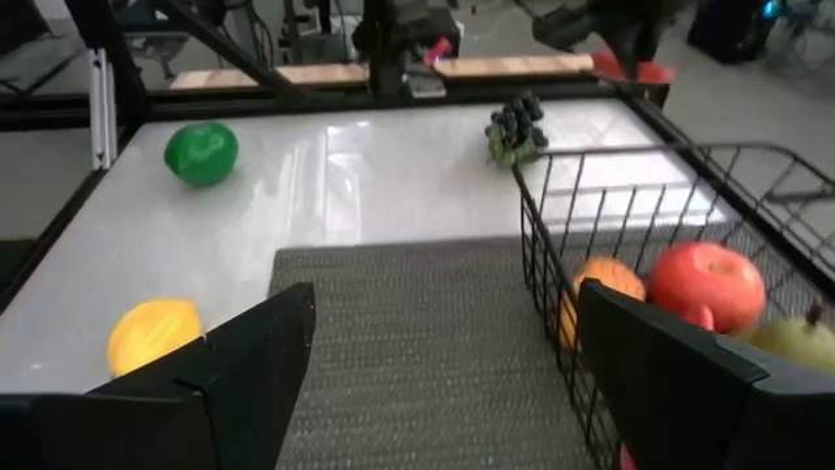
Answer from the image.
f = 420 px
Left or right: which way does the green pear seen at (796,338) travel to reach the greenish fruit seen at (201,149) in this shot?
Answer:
left
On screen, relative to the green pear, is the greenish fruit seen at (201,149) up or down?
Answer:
up
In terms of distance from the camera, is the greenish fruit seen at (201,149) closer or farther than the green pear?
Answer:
farther
